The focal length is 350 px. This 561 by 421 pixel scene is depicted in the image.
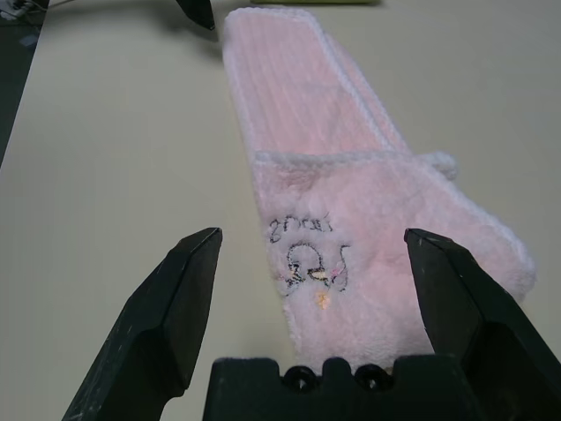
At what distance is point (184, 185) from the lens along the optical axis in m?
0.240

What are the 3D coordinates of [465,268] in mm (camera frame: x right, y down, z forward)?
(49, 15, 92)

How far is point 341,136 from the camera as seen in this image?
0.280 m

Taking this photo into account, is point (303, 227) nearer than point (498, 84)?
Yes

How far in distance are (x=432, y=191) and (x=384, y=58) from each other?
222 mm

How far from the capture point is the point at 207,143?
269mm

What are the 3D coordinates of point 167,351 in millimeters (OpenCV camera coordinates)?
(-26, 32, 79)

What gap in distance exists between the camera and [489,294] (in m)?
0.084

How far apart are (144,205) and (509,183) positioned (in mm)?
274

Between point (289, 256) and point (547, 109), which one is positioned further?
point (547, 109)

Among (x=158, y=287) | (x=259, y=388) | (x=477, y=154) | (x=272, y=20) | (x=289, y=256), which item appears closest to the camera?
(x=259, y=388)

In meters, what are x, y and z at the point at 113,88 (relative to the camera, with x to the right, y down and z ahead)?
(-0.146, -0.107, 0.302)

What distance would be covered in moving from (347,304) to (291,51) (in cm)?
27.5

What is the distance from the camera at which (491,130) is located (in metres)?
0.318

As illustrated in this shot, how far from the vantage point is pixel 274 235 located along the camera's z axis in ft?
0.704

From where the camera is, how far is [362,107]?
0.305 m

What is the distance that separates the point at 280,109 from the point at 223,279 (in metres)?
0.159

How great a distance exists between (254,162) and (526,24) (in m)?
0.491

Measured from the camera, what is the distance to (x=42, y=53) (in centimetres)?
32.7

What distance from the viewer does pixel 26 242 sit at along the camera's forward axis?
20.1cm

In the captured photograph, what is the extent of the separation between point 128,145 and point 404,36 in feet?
1.147

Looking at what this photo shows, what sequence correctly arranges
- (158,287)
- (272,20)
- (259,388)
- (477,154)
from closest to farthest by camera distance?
1. (259,388)
2. (158,287)
3. (477,154)
4. (272,20)

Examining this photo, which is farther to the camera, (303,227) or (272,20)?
(272,20)
